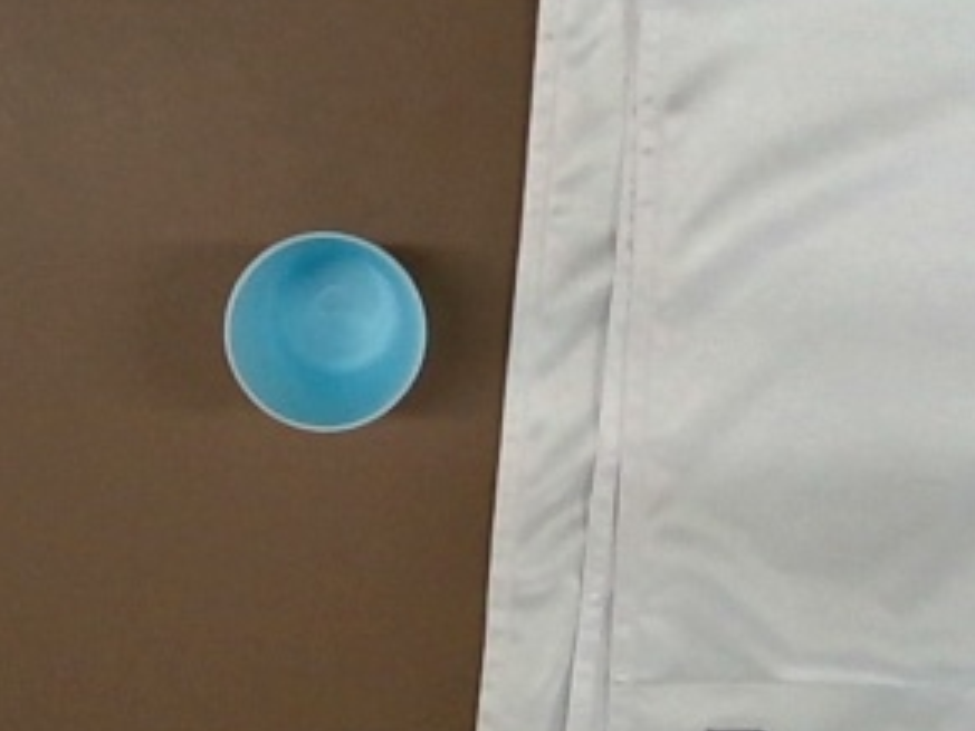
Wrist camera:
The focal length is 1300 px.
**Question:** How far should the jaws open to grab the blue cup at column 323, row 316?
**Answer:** approximately 8.5 cm

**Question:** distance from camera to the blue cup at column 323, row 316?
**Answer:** approximately 57.5 cm

